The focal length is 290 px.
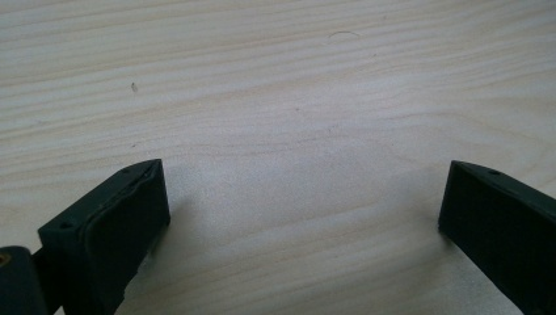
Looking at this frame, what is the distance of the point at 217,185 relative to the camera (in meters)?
0.102

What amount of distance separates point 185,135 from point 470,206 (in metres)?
0.096

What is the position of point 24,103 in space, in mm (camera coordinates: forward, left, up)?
(119, 107, 23)

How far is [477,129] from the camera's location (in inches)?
4.38

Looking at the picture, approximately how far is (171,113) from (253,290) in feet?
0.245

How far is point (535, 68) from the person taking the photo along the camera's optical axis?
0.125m

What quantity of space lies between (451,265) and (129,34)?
0.538 feet

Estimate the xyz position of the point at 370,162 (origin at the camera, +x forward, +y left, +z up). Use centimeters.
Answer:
(10.5, -3.4, -0.2)

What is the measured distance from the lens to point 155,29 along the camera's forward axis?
137 mm

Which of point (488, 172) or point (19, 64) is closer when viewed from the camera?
point (488, 172)

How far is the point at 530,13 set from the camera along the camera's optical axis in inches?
5.55

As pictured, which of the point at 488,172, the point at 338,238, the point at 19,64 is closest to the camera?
the point at 488,172

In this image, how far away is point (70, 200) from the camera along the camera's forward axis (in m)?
0.100

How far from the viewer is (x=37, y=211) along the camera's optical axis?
0.323 ft

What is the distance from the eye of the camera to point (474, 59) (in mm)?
128

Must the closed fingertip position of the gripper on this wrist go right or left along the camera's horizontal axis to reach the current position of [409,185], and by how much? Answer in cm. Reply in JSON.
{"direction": "right", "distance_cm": 3.7}

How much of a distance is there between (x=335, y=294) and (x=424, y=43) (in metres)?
0.117

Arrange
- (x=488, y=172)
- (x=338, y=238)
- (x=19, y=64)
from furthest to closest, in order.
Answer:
(x=19, y=64)
(x=338, y=238)
(x=488, y=172)

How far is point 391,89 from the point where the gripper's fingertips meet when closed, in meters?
0.053

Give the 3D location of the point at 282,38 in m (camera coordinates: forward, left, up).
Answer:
(0.134, -0.002, 0.056)

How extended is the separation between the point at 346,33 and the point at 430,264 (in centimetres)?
10.5

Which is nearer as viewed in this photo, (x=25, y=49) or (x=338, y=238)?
(x=338, y=238)

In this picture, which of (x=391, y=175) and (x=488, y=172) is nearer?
(x=488, y=172)

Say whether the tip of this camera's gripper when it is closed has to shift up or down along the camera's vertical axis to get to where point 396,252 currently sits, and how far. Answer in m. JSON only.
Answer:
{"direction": "down", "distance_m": 0.023}

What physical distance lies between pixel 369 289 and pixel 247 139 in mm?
66

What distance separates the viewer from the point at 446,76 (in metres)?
0.123

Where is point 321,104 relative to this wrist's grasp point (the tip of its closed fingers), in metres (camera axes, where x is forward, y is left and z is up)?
(0.003, -0.008, 0.029)
